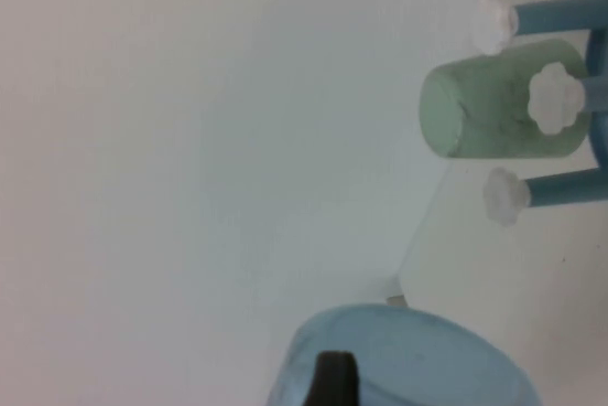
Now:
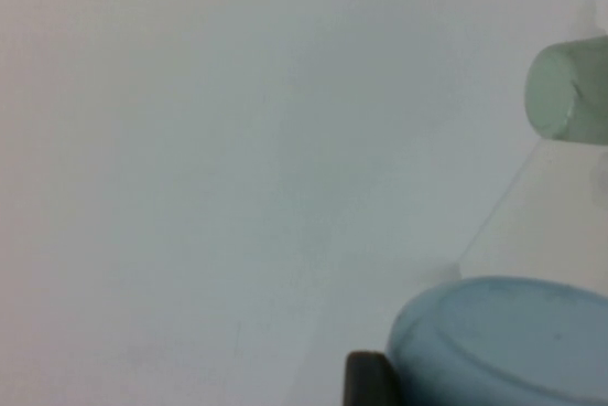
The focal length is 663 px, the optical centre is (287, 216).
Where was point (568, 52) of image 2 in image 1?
[454, 71]
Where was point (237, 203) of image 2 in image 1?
[163, 242]
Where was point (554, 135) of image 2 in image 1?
[449, 154]
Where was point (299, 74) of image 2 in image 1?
[207, 109]
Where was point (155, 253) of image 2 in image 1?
[84, 301]
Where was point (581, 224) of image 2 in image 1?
[505, 228]
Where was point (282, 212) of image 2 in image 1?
[211, 245]
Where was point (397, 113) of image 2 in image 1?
[313, 137]
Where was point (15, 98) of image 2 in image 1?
out of view
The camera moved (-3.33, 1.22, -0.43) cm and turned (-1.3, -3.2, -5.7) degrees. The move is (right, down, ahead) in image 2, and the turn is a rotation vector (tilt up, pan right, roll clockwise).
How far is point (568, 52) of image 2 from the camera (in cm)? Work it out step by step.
Same point in image 1: (454, 71)
Lens distortion: small
Corrected for the turn = (454, 71) rotated by (1.3, 3.2, 5.7) degrees = (510, 72)
Disparity in x = 510 - 568 = -58 px
Pixels from centre = 510 - 287 = 223 px
Depth = (focal length * move right - pixels from centre * move ahead) / disparity = (663 * (-3.33) - 223 * (-0.43)) / (-58) = (-2207.79 - (-95.89)) / (-58) = -2111.9 / (-58) = 36.4 cm
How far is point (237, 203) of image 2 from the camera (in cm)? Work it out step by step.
Same point in image 1: (163, 242)
Lens distortion: small
Corrected for the turn = (163, 242) rotated by (1.3, 3.2, 5.7) degrees = (200, 216)
Disparity in x = 200 - 237 = -37 px
Pixels from centre = 200 - 287 = -87 px
Depth = (focal length * move right - pixels from centre * move ahead) / disparity = (663 * (-3.33) - (-87) * (-0.43)) / (-37) = (-2207.79 - 37.41) / (-37) = -2245.2 / (-37) = 60.7 cm
